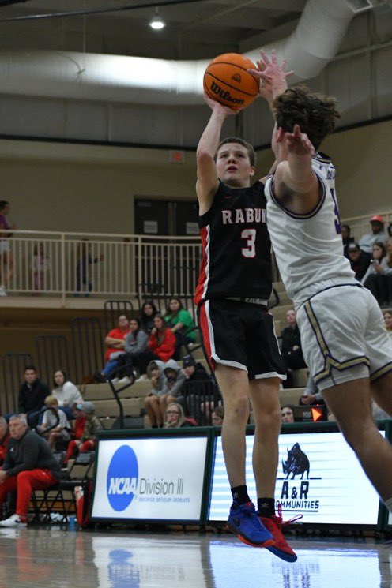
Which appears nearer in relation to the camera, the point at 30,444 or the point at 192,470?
the point at 192,470

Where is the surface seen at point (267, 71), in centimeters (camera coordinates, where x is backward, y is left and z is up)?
(-562, -39, 120)

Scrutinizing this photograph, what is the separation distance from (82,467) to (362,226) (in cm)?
814

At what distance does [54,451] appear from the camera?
15445 mm

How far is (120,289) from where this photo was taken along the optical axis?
22.5 m

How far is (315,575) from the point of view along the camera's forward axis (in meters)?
5.19

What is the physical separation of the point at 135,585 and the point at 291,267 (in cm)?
162

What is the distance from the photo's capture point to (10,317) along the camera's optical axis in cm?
2219

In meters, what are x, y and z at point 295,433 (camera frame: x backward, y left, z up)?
(-9.27, -0.88, -1.24)

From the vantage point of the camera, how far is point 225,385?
5.44 meters

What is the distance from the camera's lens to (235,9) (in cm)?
2159

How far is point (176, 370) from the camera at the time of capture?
15789 millimetres

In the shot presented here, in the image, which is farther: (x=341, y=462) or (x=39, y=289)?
(x=39, y=289)

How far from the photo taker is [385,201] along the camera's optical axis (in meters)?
21.5

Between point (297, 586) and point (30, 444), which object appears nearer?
point (297, 586)

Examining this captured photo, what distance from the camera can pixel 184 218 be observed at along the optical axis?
25.3m

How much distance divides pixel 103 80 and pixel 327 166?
660 inches

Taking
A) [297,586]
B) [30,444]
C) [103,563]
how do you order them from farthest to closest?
[30,444], [103,563], [297,586]

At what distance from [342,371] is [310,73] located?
16.2m

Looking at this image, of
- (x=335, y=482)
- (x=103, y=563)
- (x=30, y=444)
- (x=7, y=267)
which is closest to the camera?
(x=103, y=563)

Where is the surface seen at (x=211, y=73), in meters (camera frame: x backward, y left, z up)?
(-5.82, -0.09, 1.23)

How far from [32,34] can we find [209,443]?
15058mm

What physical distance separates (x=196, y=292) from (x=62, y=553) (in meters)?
2.19
